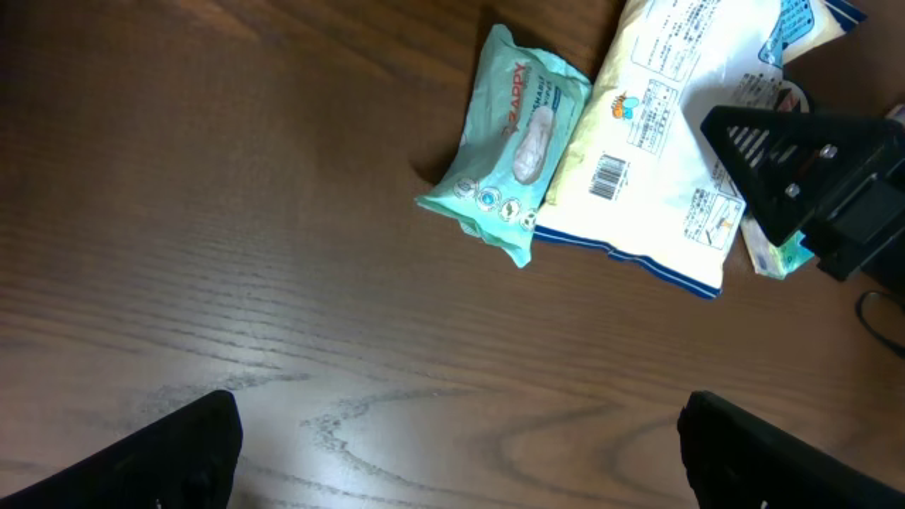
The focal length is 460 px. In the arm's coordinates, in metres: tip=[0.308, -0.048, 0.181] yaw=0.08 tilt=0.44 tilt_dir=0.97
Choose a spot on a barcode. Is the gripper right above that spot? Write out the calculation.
Barcode: pixel (611, 167)
Going straight down, the gripper lands at: (363, 275)
Error right in the image ~ 0.140 m
Error up in the image ~ 0.065 m
Image right, in the arm's axes = (cos(yaw), sin(yaw)) = (cos(0.08), sin(0.08)) = (0.997, 0.080)
Image up, in the arm's axes = (-sin(yaw), cos(yaw)) = (-0.080, 0.997)
Move = error right * image right + error up * image up = 0.140 * (0.997, 0.080) + 0.065 * (-0.080, 0.997) = (0.134, 0.076) m
Target = tip + move = (0.308, -0.048) + (0.134, 0.076) = (0.442, 0.028) m
Length of the move = sqrt(0.134**2 + 0.076**2) = 0.154 m
Lined up (within 0.02 m)? 0.154 >= 0.02, so no
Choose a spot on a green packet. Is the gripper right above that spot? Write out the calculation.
Green packet: pixel (529, 96)
Going straight down, the gripper lands at: (363, 275)
Error right in the image ~ 0.086 m
Error up in the image ~ 0.101 m
Image right, in the arm's axes = (cos(yaw), sin(yaw)) = (cos(0.08), sin(0.08)) = (0.997, 0.080)
Image up, in the arm's axes = (-sin(yaw), cos(yaw)) = (-0.080, 0.997)
Move = error right * image right + error up * image up = 0.086 * (0.997, 0.080) + 0.101 * (-0.080, 0.997) = (0.078, 0.108) m
Target = tip + move = (0.308, -0.048) + (0.078, 0.108) = (0.386, 0.060) m
Length of the move = sqrt(0.078**2 + 0.108**2) = 0.133 m
Lined up (within 0.02 m)? 0.133 >= 0.02, so no
